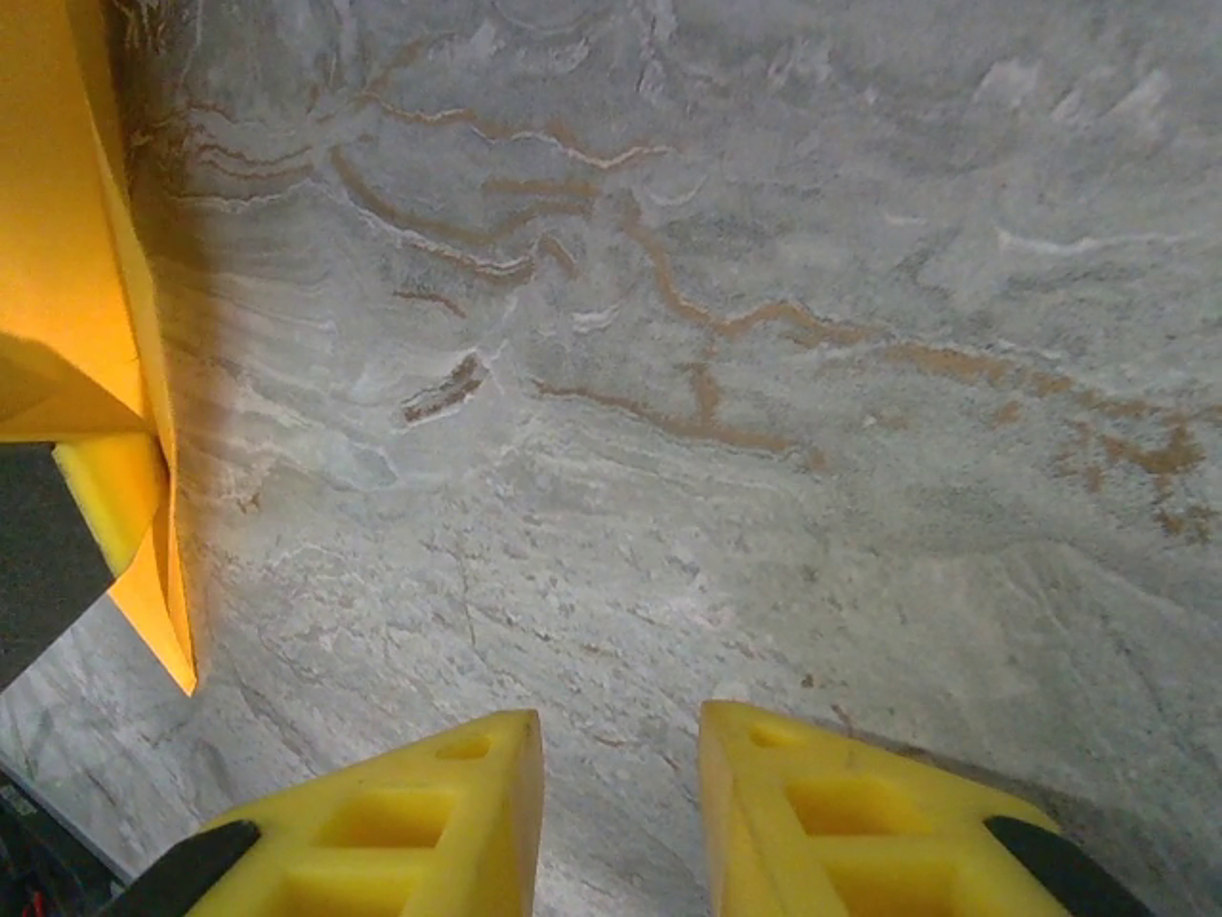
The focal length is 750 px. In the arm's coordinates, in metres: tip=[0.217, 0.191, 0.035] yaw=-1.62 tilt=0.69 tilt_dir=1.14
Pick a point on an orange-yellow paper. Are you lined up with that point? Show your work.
Orange-yellow paper: pixel (121, 425)
Where the gripper would land if lowered straight down: (711, 672)
Offset right in the picture ~ -0.163 m
Offset up in the picture ~ 0.028 m
Picture right, in the arm's axes = (cos(yaw), sin(yaw)) = (cos(-1.62), sin(-1.62)) = (-0.049, -0.999)
Picture up, in the arm's axes = (-sin(yaw), cos(yaw)) = (0.999, -0.049)
Move = offset right * picture right + offset up * picture up = -0.163 * (-0.049, -0.999) + 0.028 * (0.999, -0.049) = (0.036, 0.161) m
Target = tip + move = (0.217, 0.191) + (0.036, 0.161) = (0.253, 0.352) m
Distance to move = sqrt(0.036**2 + 0.161**2) = 0.165 m
Lined up (within 0.02 m)? 0.165 >= 0.02, so no
